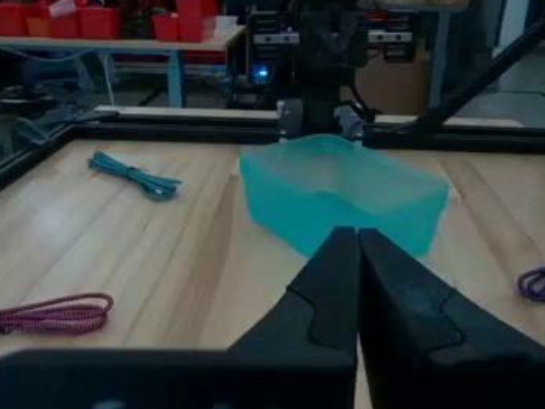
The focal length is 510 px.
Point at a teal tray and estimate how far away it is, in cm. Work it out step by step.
Pixel: (324, 185)
Opposite edges: (246, 195), (447, 195)
Apparent size = 447 − 246 = 201 px
Actual size ≈ 19.7 cm
Depth = focal length × actual size ÷ apparent size = 510 × 19.7 ÷ 201 = 50.0 cm
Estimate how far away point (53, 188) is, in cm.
57.7
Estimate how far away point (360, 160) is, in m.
0.529
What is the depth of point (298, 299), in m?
0.072
